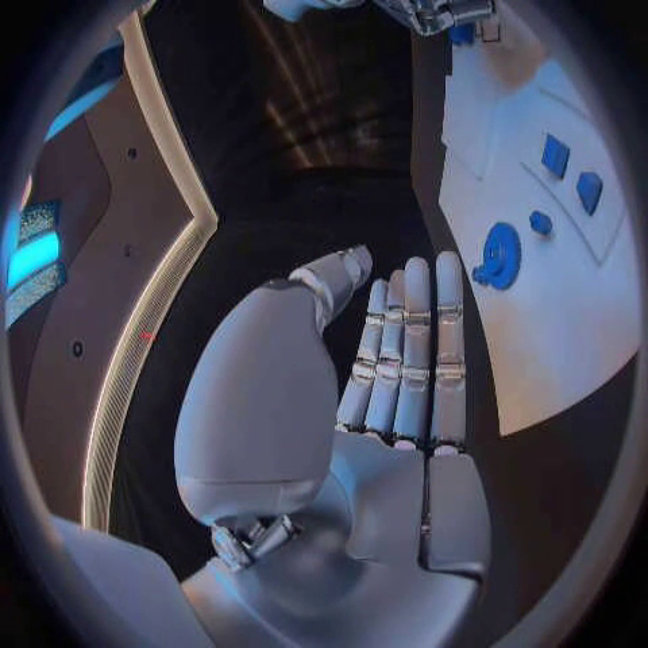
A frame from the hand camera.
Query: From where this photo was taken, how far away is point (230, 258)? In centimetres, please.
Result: Close to 104.4 cm.
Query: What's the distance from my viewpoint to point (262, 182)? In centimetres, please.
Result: Approximately 108.7 cm.
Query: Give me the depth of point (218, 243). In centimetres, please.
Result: That's 117.6 cm.
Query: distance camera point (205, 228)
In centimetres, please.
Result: Close to 120.9 cm.
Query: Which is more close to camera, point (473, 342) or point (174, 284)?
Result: Point (473, 342) is closer.
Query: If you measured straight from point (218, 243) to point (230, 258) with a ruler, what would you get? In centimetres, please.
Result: Somewhere around 27.9 cm.
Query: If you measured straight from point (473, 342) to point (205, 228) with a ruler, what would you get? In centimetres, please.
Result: About 168.1 cm apart.
